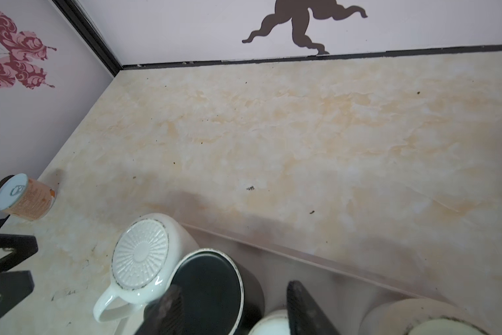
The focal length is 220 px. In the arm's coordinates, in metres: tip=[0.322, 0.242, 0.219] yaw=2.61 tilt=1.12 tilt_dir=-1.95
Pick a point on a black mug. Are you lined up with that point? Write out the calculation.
Black mug: at (221, 291)
Going straight down, the gripper lands at: (271, 314)
Offset right in the picture ≈ -0.043 m
Offset up in the picture ≈ 0.019 m
Picture right, in the arm's axes = (cos(yaw), sin(yaw)) = (cos(2.61), sin(2.61)) = (-0.862, 0.507)
Picture up, in the arm's axes = (-sin(yaw), cos(yaw)) = (-0.507, -0.862)
Move = offset right × picture right + offset up × picture up = -0.043 × (-0.862, 0.507) + 0.019 × (-0.507, -0.862) = (0.027, -0.038) m
Target = tip + move = (0.322, 0.242) + (0.027, -0.038) = (0.349, 0.204) m
Distance to move = √(0.027² + (-0.038)²) = 0.047 m
Lined up (within 0.02 m)? 0.047 ≥ 0.02, so no
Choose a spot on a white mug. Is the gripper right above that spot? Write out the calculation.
White mug: at (151, 246)
Going straight down, the gripper lands at: (271, 314)
Offset right in the picture ≈ -0.130 m
Offset up in the picture ≈ 0.067 m
Picture right, in the arm's axes = (cos(yaw), sin(yaw)) = (cos(2.61), sin(2.61)) = (-0.862, 0.507)
Picture up, in the arm's axes = (-sin(yaw), cos(yaw)) = (-0.507, -0.862)
Move = offset right × picture right + offset up × picture up = -0.130 × (-0.862, 0.507) + 0.067 × (-0.507, -0.862) = (0.078, -0.124) m
Target = tip + move = (0.322, 0.242) + (0.078, -0.124) = (0.400, 0.118) m
Distance to move = √(0.078² + (-0.124)²) = 0.146 m
Lined up (within 0.02 m)? 0.146 ≥ 0.02, so no
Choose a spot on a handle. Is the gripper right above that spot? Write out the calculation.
Handle: at (103, 315)
Going straight down, the gripper lands at: (271, 314)
Offset right in the picture ≈ -0.197 m
Offset up in the picture ≈ 0.007 m
Picture right, in the arm's axes = (cos(yaw), sin(yaw)) = (cos(2.61), sin(2.61)) = (-0.862, 0.507)
Picture up, in the arm's axes = (-sin(yaw), cos(yaw)) = (-0.507, -0.862)
Move = offset right × picture right + offset up × picture up = -0.197 × (-0.862, 0.507) + 0.007 × (-0.507, -0.862) = (0.166, -0.106) m
Target = tip + move = (0.322, 0.242) + (0.166, -0.106) = (0.488, 0.136) m
Distance to move = √(0.166² + (-0.106)²) = 0.197 m
Lined up (within 0.02 m)? 0.197 ≥ 0.02, so no
